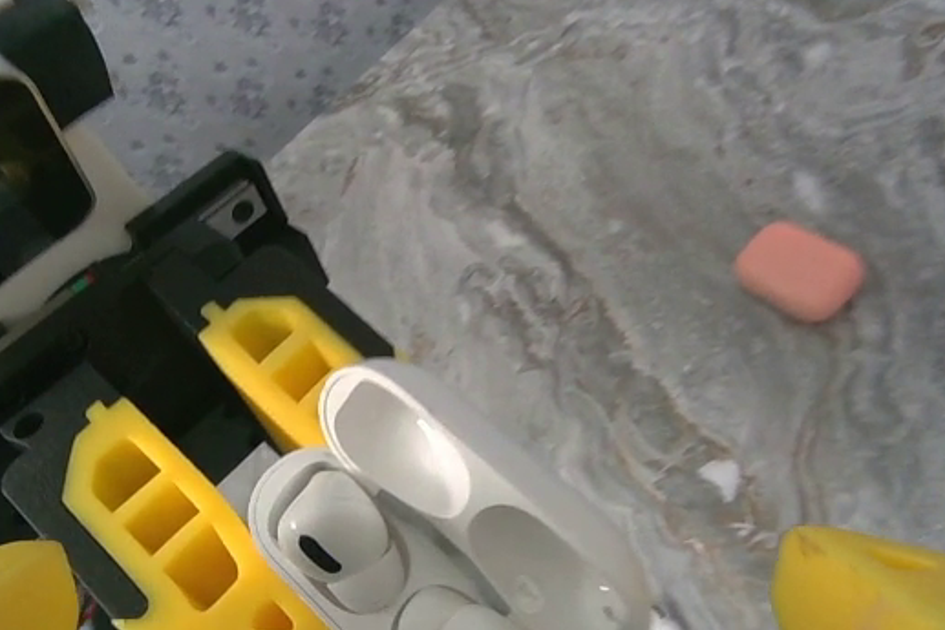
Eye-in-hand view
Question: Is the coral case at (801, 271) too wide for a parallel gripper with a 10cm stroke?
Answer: no

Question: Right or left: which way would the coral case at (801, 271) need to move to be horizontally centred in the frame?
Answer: left

